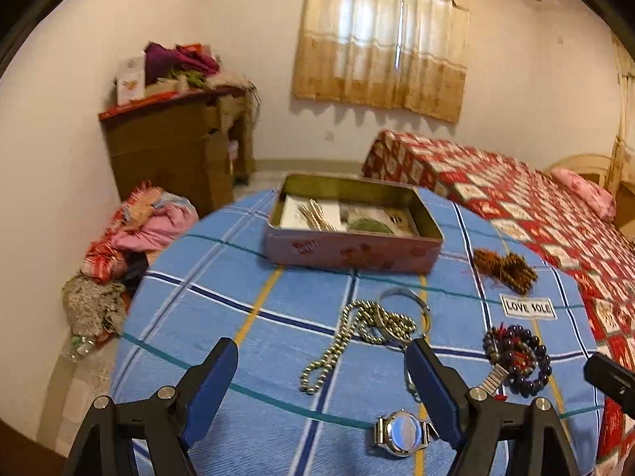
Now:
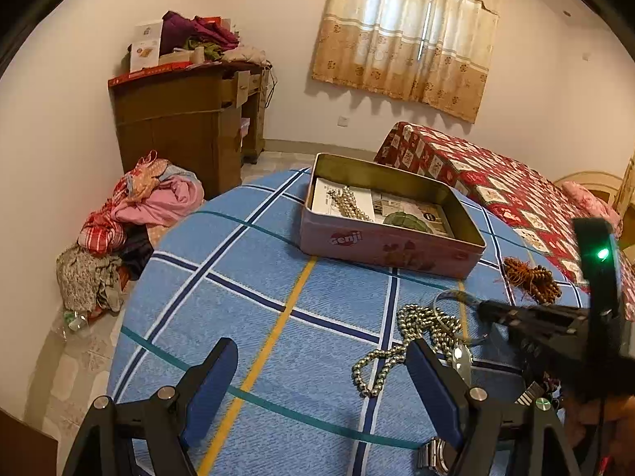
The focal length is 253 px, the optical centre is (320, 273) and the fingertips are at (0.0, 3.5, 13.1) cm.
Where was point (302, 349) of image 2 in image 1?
[266, 342]
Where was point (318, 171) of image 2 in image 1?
[286, 189]
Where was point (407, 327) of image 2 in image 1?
[358, 320]
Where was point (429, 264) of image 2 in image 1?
[389, 263]
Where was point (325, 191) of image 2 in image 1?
[294, 206]
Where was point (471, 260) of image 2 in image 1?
[430, 255]
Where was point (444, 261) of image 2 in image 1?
[403, 259]
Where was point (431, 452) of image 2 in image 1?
[378, 430]
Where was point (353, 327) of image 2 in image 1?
[311, 323]
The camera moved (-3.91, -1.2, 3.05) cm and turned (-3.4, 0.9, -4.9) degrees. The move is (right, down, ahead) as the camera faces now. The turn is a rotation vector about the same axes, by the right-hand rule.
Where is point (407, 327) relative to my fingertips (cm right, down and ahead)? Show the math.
Match in image 1: (358, 320)
Lens distortion: too large to triangulate
Depth ≈ 19.6 cm
Right of the camera ≈ 7.1 cm
Down from the camera ≈ 4.4 cm
From the fingertips = (right, down, depth) − fingertips = (7.1, 4.4, 19.6) − (0.0, 3.5, 13.1) = (7.1, 0.9, 6.5) cm
Would the fingertips close on that exact spot? no
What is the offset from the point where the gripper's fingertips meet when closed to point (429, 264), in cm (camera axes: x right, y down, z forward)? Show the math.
Match in image 1: (389, 263)
Lens distortion: too large to triangulate
Depth ≈ 24.3 cm
Right of the camera ≈ 11.2 cm
Down from the camera ≈ -0.9 cm
From the fingertips = (right, down, depth) − fingertips = (11.2, -0.9, 24.3) − (0.0, 3.5, 13.1) = (11.2, -4.4, 11.2) cm
Would the fingertips close on that exact spot? no
